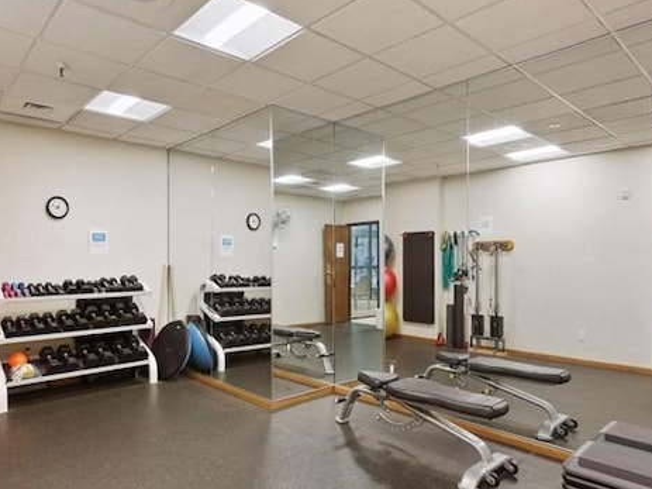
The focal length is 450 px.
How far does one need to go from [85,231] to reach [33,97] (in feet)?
5.52

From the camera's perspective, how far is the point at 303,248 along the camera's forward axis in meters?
5.68

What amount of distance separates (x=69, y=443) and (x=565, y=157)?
6.22 metres

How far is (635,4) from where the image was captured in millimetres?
3023

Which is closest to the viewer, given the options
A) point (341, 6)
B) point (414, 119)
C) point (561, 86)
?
point (341, 6)

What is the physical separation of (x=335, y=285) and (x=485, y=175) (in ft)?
8.29

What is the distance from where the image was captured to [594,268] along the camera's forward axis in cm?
570

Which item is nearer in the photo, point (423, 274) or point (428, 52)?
point (428, 52)

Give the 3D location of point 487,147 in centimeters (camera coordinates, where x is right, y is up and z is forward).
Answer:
(194, 116, 578)

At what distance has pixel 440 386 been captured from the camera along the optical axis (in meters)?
3.40

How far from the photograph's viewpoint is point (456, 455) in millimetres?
3257

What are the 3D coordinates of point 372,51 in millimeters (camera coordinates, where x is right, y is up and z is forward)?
(330, 1417, 3505)

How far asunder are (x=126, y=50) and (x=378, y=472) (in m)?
3.51

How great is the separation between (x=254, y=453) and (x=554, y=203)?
15.9 feet

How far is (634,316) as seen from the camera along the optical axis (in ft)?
17.4

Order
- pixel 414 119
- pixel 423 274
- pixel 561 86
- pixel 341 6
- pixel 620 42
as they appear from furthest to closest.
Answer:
pixel 423 274 > pixel 414 119 > pixel 561 86 > pixel 620 42 > pixel 341 6

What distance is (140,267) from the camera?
5.80m

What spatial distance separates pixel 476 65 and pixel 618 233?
304 centimetres

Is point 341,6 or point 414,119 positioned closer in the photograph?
point 341,6

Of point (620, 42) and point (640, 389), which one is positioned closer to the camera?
point (620, 42)

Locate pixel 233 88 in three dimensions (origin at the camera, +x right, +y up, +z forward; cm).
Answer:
(-85, 140, 415)

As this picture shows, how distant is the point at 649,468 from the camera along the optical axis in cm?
268

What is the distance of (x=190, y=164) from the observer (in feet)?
20.3
